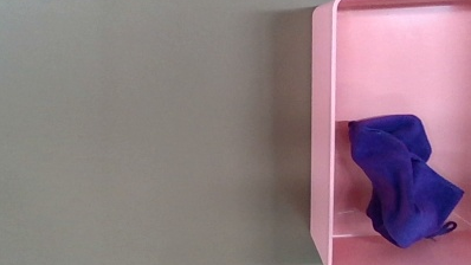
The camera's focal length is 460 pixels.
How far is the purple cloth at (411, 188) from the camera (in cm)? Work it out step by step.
True size ~ 14.8 cm
Edges: (391, 114), (424, 237)
Size in pixels = sqrt((424 - 391)**2 + (237 - 114)**2) = 127 px
Depth = focal length * true size / size in pixels = 460 * 14.8 / 127 = 53.6 cm
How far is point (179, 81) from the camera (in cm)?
56.3
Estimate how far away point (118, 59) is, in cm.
55.7
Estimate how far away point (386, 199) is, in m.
0.557
